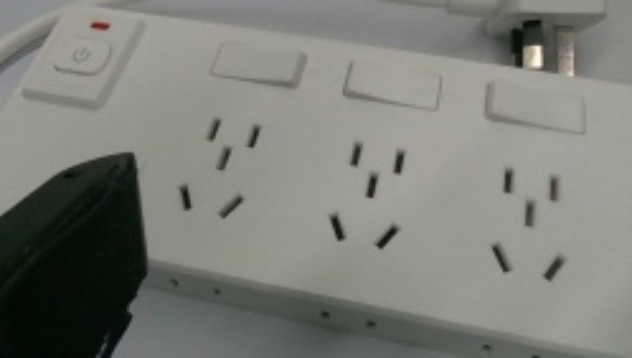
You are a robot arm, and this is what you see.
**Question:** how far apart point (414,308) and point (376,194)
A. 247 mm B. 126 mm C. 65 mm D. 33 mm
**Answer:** D

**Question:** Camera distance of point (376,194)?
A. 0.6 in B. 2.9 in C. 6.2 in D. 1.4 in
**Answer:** C

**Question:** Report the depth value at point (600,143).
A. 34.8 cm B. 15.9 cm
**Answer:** B

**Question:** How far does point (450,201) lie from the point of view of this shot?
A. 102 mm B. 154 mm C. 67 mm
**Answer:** B

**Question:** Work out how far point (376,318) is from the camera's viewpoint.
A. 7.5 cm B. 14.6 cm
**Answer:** B

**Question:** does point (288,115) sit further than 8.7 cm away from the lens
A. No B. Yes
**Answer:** B

